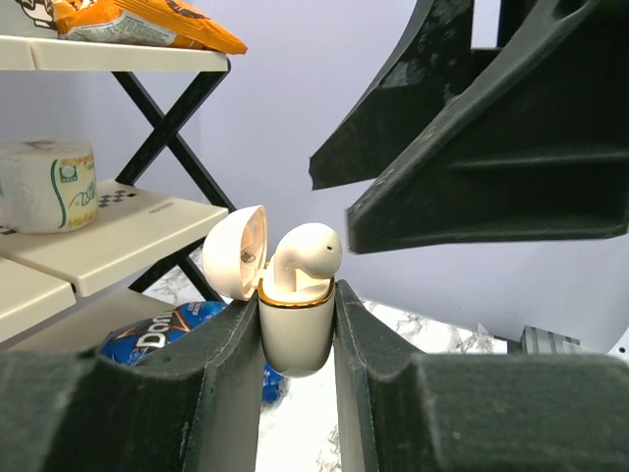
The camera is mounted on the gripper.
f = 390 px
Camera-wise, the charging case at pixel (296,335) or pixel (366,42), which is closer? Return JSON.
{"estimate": "charging case at pixel (296,335)"}
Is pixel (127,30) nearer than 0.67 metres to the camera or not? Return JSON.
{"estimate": true}
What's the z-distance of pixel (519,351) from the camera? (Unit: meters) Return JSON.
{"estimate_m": 0.685}
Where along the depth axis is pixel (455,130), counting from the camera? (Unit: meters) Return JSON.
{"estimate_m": 0.103}
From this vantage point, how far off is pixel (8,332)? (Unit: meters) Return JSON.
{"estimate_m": 0.308}
